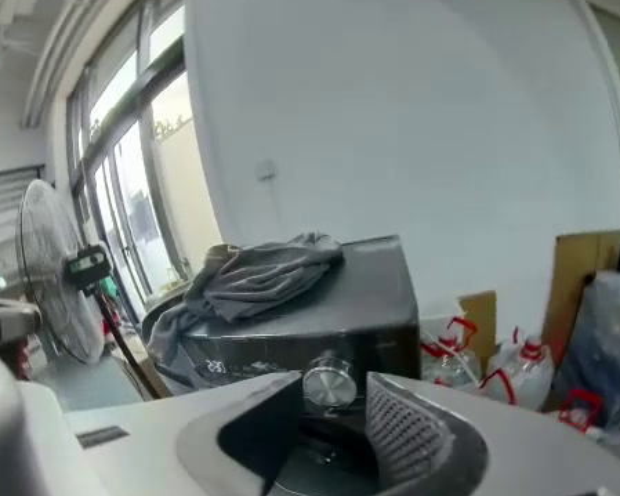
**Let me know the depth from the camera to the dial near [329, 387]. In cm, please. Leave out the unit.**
19.3

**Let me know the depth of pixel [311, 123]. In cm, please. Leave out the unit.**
84.1

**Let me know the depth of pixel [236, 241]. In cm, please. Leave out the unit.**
110.5

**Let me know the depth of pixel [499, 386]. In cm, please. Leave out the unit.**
30.9

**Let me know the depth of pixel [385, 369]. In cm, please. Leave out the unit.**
18.7

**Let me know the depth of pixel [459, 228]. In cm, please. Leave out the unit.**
72.6

